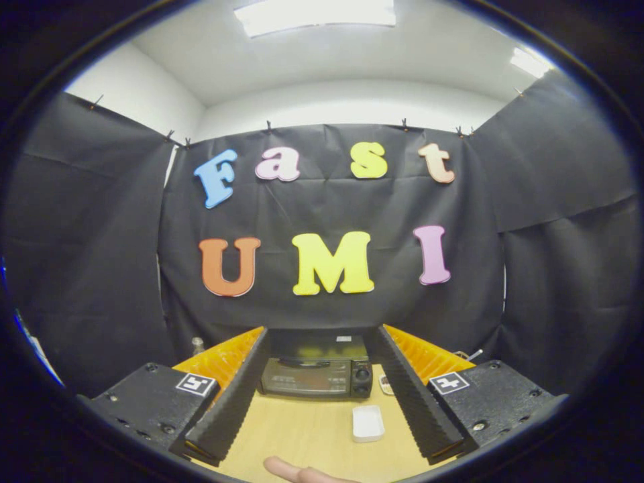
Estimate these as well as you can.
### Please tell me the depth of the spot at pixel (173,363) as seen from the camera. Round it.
76 cm

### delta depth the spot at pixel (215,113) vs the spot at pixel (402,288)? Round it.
38 cm

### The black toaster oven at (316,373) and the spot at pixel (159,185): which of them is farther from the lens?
The spot at pixel (159,185)

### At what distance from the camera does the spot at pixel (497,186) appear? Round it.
85 cm

